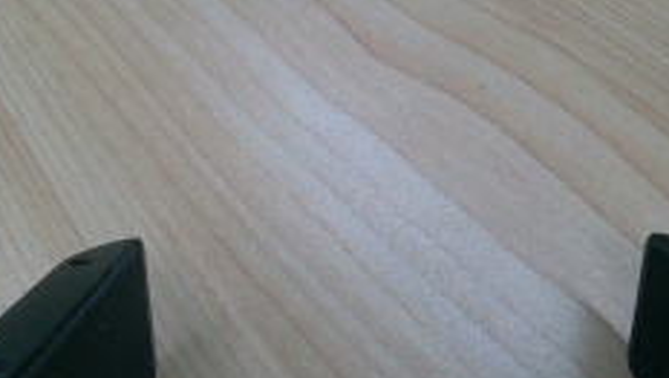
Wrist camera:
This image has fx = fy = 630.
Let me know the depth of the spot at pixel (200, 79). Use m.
0.133 meters
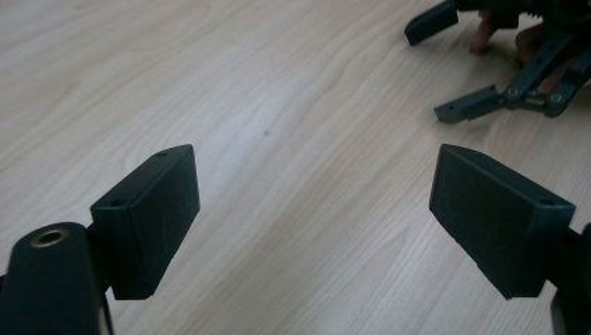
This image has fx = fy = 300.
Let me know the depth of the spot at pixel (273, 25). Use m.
0.257 meters
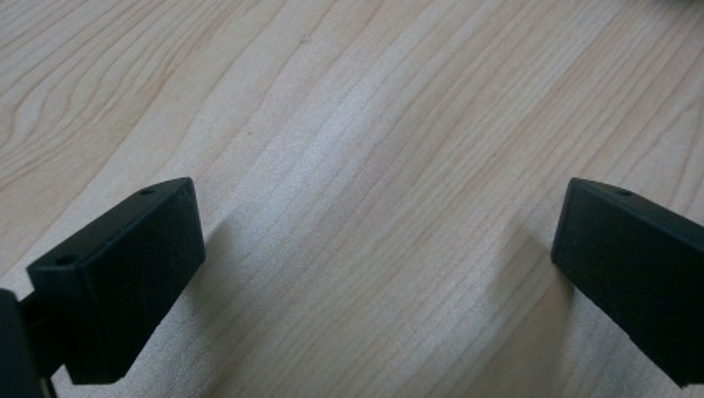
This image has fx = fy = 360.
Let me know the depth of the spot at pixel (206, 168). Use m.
0.105 meters
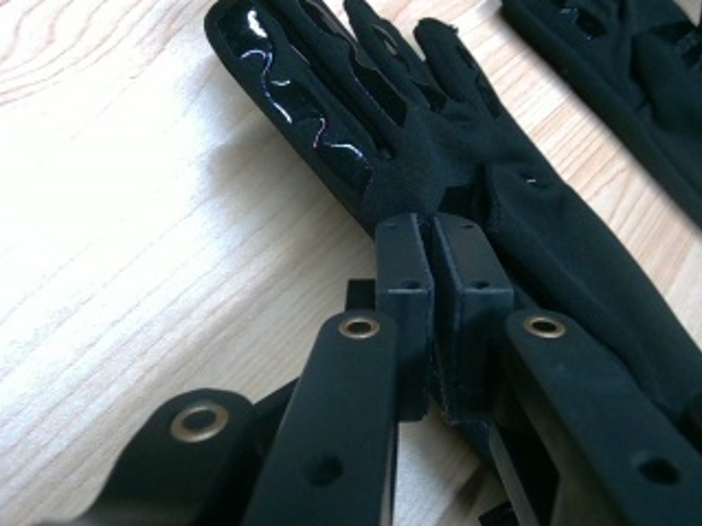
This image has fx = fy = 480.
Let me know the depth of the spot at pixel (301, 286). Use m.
0.132 meters
